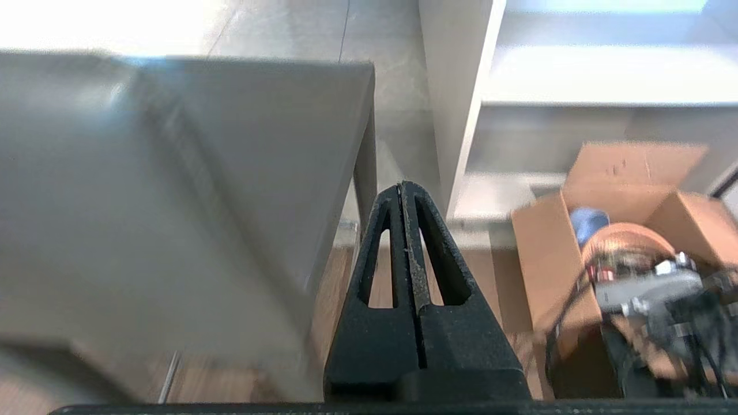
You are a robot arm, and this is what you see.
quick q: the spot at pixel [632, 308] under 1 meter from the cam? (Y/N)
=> Y
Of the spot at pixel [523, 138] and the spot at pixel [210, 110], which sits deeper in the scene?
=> The spot at pixel [523, 138]
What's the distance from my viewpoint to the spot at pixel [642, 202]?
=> 0.834 meters
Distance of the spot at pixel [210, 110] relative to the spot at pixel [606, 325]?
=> 0.677 meters
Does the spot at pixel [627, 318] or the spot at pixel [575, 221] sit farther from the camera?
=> The spot at pixel [575, 221]
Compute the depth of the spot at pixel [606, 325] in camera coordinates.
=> 0.609 meters
